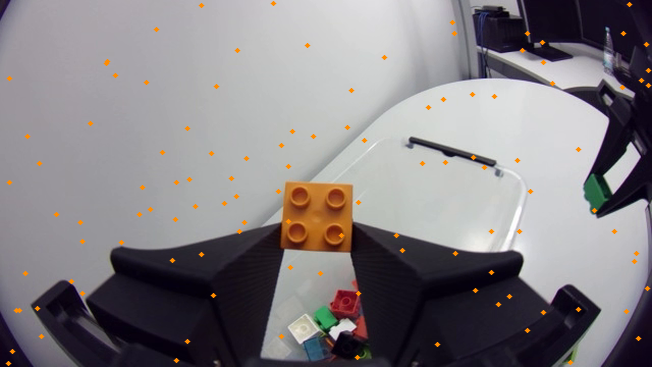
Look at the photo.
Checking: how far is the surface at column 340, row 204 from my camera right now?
0.097 metres.

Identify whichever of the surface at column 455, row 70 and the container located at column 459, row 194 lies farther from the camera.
The surface at column 455, row 70.

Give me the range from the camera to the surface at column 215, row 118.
0.383 metres.

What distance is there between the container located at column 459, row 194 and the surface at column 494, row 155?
0.294 metres.

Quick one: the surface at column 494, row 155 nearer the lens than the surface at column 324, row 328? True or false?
False.

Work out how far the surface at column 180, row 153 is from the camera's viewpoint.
0.352 metres.

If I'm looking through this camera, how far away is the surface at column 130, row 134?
0.282 metres.

